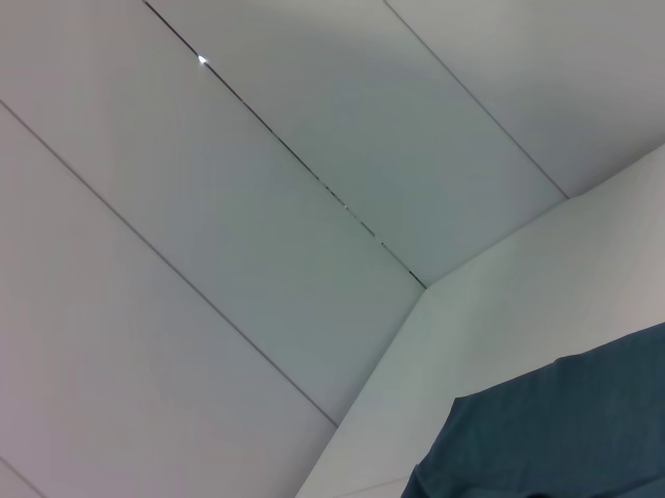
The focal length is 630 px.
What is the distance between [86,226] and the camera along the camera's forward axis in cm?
112.1

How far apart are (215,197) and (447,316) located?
0.516 meters

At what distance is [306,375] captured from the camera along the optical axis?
1216 mm

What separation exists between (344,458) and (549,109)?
0.687 metres

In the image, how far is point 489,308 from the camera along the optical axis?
3.419 ft

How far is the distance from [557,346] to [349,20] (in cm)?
73.7

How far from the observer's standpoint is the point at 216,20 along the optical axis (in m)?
1.310

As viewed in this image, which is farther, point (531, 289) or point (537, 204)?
point (537, 204)

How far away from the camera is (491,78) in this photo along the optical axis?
3.666 ft

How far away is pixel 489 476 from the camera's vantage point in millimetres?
606

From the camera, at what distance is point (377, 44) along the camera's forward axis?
118.5 centimetres

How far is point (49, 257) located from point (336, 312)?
0.551 m

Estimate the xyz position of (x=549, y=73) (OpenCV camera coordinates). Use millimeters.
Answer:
(353, -301, 1063)

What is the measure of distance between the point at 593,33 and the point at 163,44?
85.0 cm

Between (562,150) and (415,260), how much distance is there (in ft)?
1.421

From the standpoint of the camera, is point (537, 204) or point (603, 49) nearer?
point (603, 49)

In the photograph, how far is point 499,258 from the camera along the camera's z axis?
121.6cm

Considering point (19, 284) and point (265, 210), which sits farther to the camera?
point (265, 210)

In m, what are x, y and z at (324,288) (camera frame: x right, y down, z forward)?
(-0.029, 0.077, 1.320)

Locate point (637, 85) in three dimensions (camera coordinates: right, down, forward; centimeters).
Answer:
(47.2, -26.4, 100.4)

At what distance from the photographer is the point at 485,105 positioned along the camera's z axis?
3.779 feet
